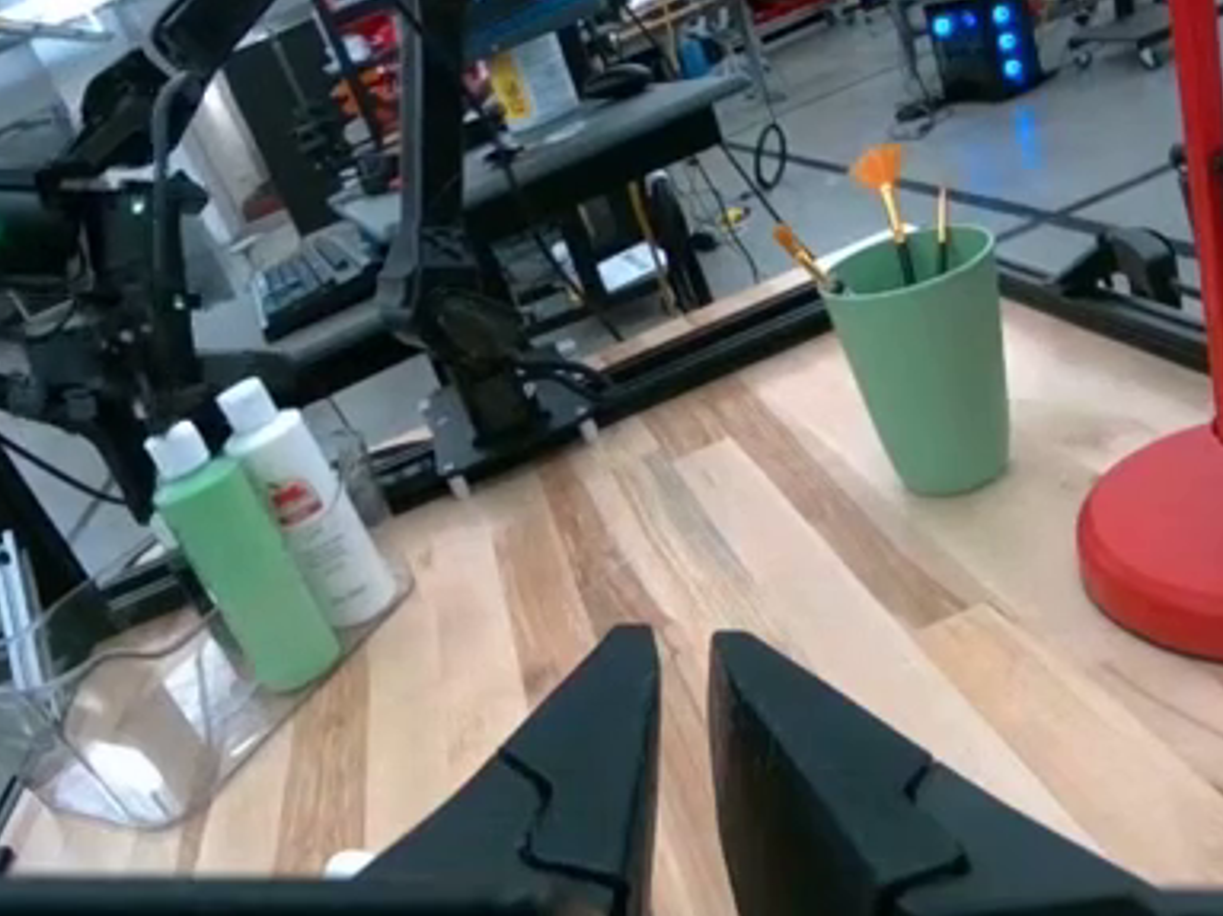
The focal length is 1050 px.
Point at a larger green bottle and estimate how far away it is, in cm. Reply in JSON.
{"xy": [209, 502], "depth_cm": 56.4}
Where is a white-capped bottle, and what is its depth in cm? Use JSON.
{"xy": [349, 579], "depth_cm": 65.0}
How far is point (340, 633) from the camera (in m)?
0.656
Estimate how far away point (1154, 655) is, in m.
0.400
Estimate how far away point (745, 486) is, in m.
0.637
